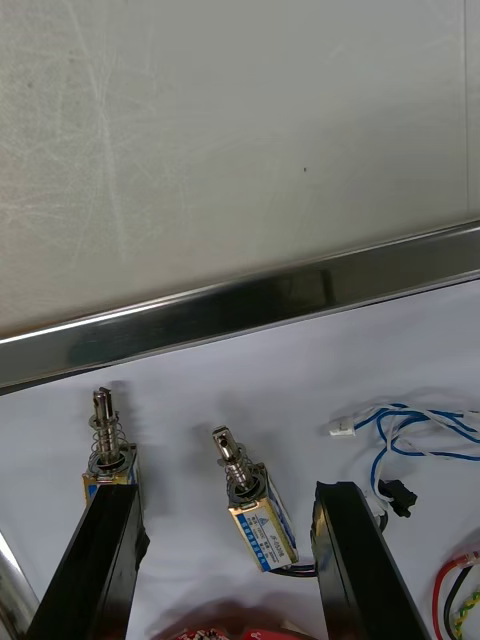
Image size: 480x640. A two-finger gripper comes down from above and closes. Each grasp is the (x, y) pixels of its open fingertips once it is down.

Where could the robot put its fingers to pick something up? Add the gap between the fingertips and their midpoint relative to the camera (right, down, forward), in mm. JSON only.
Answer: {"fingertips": [[199, 500], [303, 464]], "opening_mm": 37, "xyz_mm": [7, 57, 129]}

